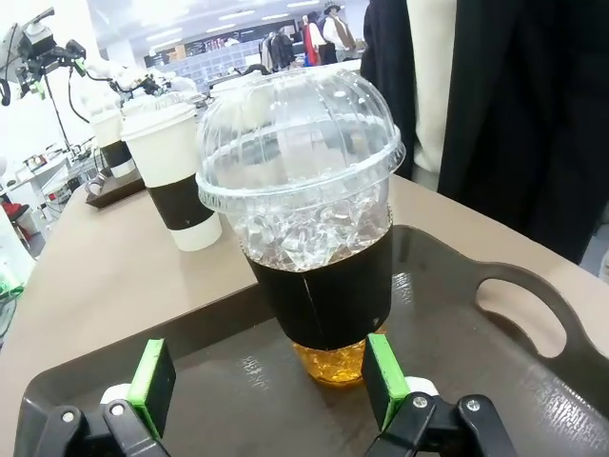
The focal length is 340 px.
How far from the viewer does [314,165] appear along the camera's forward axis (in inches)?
4.70

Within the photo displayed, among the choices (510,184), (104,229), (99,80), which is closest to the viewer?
(510,184)

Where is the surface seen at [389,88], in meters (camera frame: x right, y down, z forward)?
(0.125, -0.222, 0.467)

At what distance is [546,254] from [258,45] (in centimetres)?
639.4

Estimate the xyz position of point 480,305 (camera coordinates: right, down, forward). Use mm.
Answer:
(135, 52, 239)

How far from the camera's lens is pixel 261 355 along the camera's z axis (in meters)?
0.245

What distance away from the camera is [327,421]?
0.189 meters

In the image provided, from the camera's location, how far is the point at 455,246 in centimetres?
31.1

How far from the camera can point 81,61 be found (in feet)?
1.639

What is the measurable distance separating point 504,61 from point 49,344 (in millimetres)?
604

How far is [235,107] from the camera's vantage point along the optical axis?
124 mm

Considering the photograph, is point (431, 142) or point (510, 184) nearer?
point (510, 184)

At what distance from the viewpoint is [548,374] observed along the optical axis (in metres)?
0.172

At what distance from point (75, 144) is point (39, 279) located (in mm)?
2439

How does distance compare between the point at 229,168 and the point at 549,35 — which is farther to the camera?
the point at 549,35

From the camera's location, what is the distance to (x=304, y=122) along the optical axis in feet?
0.390

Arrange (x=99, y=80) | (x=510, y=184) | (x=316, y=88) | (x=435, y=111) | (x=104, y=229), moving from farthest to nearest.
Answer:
(x=99, y=80)
(x=104, y=229)
(x=435, y=111)
(x=510, y=184)
(x=316, y=88)

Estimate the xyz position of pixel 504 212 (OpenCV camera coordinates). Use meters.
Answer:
(0.276, -0.035, 0.421)

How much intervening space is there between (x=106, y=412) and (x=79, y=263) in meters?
0.470

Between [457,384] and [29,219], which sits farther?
[29,219]

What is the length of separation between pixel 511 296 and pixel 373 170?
0.630ft

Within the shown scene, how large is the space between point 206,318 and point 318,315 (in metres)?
0.138

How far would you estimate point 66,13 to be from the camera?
105.90 inches
